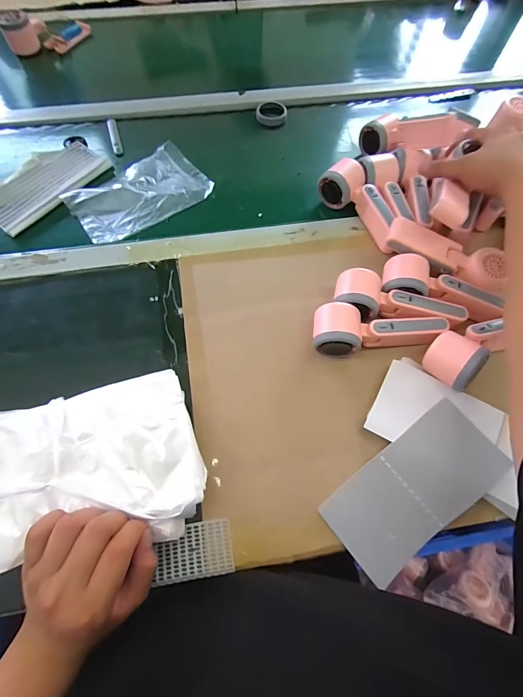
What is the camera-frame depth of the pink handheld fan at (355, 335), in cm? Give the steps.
Edges: (312, 328), (449, 328)
Real size parallel to the image plane ≈ 17.3 cm
Apparent size = 449 − 312 = 137 px
Focal length ≈ 330 px
Distance = focal length × real size ÷ apparent size = 330 × 17.3 ÷ 137 = 41.7 cm
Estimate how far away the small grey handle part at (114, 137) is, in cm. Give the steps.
Edges: (110, 119), (119, 156)
Real size parallel to the image plane ≈ 6.9 cm
Apparent size = √((119 − 110)² + (156 − 119)²) = 38 px
Distance = focal length × real size ÷ apparent size = 330 × 6.9 ÷ 38 = 59.9 cm
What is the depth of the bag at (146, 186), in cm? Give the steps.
Edges: (80, 224), (195, 166)
Real size parallel to the image plane ≈ 20.9 cm
Apparent size = √((195 − 80)² + (224 − 166)²) = 129 px
Distance = focal length × real size ÷ apparent size = 330 × 20.9 ÷ 129 = 53.5 cm
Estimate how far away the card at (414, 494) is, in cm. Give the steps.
Edges: (347, 551), (478, 428)
Real size parallel to the image plane ≈ 19.6 cm
Apparent size = √((478 − 347)² + (551 − 428)²) = 180 px
Distance = focal length × real size ÷ apparent size = 330 × 19.6 ÷ 180 = 35.9 cm
